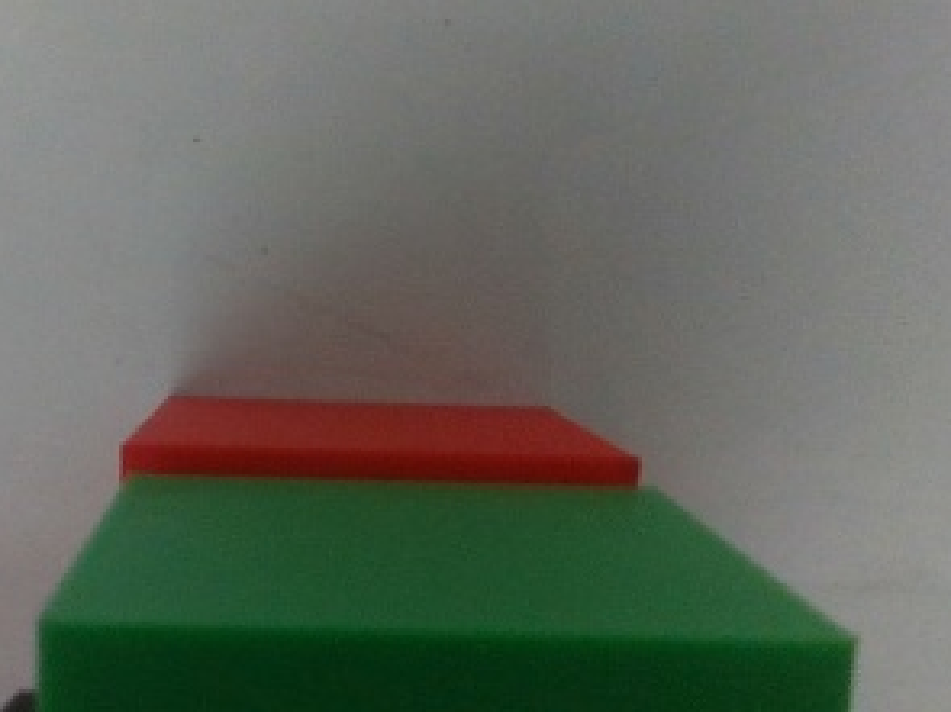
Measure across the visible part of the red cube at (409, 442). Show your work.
Physical size: about 5.8 cm
Endpoints: (130, 437), (617, 446)
Size in the image = sqrt((617 - 130)^2 + (446 - 437)^2) = 487 px
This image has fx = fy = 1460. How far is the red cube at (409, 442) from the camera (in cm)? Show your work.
Depth = focal length * physical size / size in the image = 1460 * 5.8 / 487 = 17.4 cm
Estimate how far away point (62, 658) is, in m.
0.107
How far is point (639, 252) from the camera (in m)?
0.187
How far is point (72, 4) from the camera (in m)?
0.177
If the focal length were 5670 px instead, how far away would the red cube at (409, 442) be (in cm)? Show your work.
Depth = focal length * physical size / size in the image = 5670 * 5.8 / 487 = 67.5 cm
